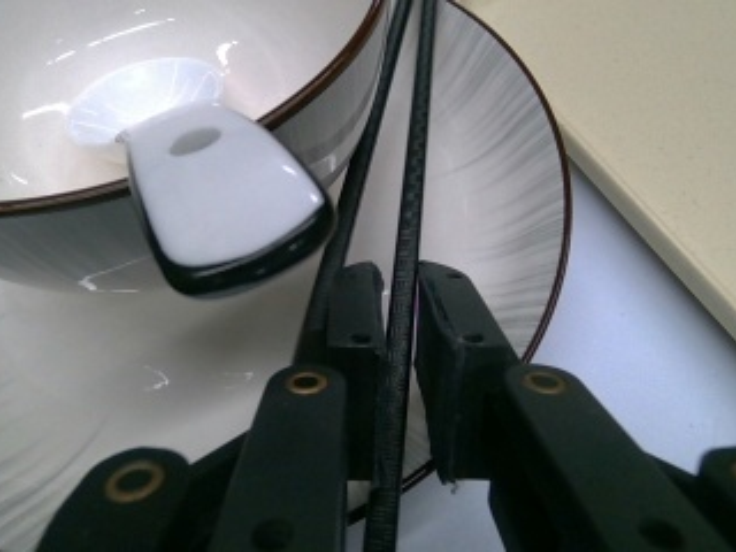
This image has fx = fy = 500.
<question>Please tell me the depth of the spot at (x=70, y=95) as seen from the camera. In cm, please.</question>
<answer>12.9</answer>
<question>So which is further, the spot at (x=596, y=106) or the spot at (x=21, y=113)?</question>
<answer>spot at (x=596, y=106)</answer>
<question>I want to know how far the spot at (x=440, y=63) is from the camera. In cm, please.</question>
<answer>15.5</answer>
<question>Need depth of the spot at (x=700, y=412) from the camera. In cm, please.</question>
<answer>12.5</answer>
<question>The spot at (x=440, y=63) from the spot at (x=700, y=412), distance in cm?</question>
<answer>11.9</answer>
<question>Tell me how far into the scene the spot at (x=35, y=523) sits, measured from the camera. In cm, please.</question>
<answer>9.5</answer>
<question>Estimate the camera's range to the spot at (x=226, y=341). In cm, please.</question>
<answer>12.9</answer>
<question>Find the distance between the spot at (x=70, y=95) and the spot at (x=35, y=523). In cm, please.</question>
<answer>10.4</answer>
